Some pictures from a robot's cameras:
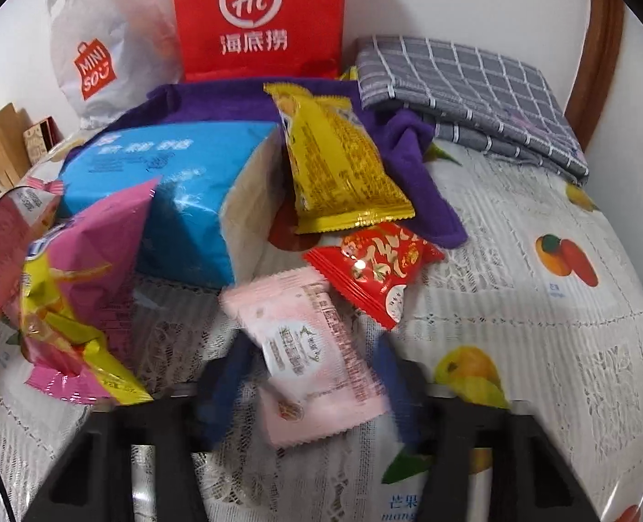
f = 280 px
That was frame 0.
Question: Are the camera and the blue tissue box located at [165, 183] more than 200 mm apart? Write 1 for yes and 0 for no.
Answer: 0

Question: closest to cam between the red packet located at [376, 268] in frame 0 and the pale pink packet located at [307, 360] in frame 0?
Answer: pale pink packet

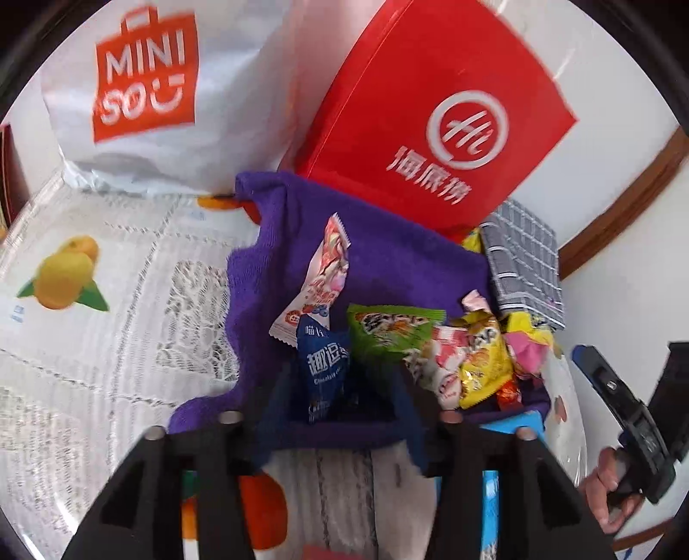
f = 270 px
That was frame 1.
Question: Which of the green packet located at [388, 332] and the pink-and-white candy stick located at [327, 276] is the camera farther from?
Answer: pink-and-white candy stick

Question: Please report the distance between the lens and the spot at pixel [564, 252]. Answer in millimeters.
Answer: 509

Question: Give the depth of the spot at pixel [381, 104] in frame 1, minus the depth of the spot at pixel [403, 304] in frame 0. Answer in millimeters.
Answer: 27

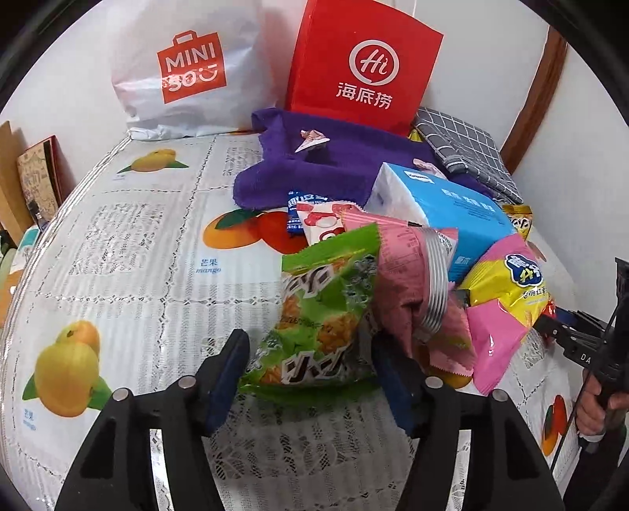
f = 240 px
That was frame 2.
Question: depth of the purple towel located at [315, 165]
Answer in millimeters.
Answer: 190

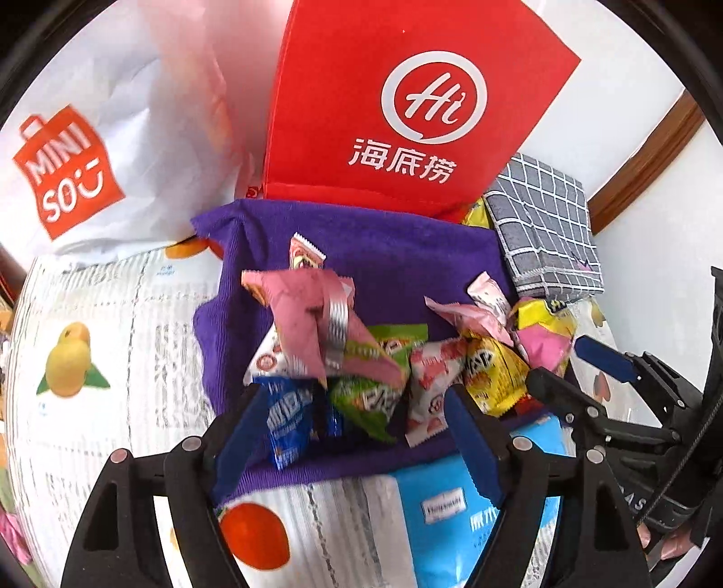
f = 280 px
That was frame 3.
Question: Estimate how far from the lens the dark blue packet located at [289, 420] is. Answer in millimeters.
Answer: 134

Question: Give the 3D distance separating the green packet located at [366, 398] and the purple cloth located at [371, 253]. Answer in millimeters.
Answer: 151

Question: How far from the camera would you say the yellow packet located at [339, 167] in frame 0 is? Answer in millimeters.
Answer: 125

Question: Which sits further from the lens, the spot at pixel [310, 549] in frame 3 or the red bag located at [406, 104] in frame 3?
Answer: red bag located at [406, 104] in frame 3

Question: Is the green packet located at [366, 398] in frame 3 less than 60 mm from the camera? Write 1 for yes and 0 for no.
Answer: 0

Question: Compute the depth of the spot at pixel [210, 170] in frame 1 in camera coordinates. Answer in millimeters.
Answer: 175

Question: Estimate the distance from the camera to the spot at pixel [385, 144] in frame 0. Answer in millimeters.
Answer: 235

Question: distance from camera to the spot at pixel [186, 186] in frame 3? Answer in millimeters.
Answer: 158

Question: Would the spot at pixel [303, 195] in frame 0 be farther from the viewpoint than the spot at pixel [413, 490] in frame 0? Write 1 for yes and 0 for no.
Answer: 1

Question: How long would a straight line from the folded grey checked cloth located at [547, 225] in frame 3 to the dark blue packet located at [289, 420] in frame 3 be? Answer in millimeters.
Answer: 412

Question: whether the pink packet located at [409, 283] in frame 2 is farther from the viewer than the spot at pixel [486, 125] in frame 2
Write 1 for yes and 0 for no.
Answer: 0

